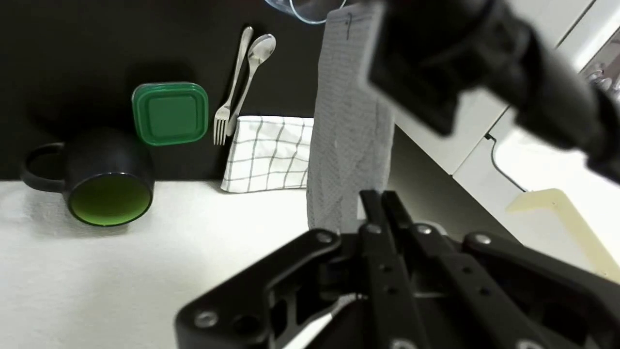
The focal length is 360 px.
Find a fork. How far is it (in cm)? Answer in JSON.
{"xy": [223, 114], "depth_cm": 52.7}
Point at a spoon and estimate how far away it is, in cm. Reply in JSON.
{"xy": [263, 45], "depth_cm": 47.4}
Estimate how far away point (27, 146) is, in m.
0.433
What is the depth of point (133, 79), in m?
0.439
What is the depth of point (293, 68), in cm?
53.1
